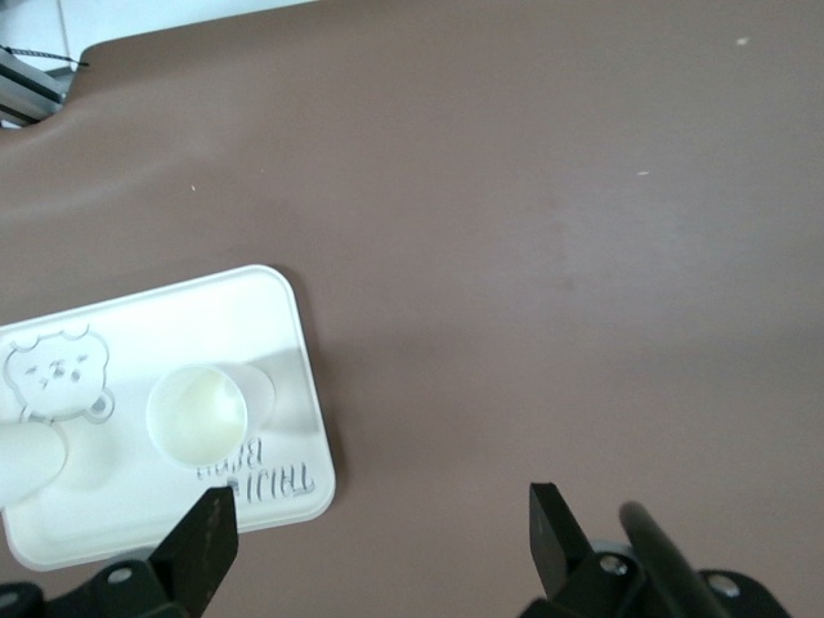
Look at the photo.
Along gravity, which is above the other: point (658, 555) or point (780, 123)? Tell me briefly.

The one that's higher is point (658, 555).

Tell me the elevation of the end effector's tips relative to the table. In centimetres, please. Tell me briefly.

The fingertips are 25.8 cm off the table.

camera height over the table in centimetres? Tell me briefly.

The lens's height over the table is 41.9 cm.

